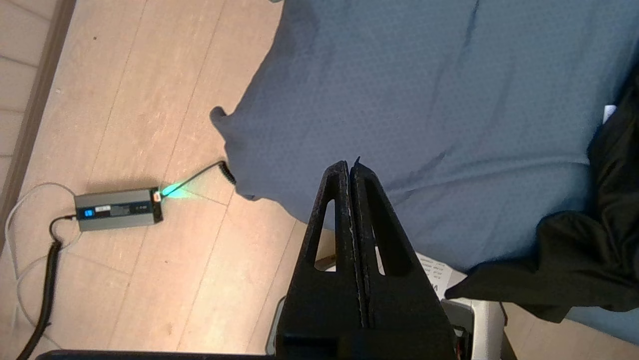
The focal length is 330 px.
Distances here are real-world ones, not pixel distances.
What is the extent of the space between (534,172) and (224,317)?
97.8cm

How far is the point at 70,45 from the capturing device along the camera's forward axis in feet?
3.20

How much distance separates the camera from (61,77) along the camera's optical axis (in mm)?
986

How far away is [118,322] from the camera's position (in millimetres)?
1055

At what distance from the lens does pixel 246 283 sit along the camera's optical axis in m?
1.02

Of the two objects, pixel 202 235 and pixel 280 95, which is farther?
pixel 202 235

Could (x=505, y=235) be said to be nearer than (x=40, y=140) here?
Yes

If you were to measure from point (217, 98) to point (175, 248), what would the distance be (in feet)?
1.61

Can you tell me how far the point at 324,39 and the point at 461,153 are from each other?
0.19 metres

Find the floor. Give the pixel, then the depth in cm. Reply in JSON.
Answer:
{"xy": [150, 125], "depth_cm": 99.2}

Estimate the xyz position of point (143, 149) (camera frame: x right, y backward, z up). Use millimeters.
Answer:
(-549, -999, 109)

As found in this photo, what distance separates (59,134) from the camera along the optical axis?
1004 mm

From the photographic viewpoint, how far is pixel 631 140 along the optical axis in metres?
0.33

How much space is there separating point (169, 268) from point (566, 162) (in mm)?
1054

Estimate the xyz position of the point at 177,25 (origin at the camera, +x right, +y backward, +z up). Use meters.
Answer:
(-0.425, -0.961, 0.479)

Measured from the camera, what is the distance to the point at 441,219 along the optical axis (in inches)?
14.83

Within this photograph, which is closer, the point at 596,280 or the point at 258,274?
the point at 596,280

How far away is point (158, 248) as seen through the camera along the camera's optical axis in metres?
1.03
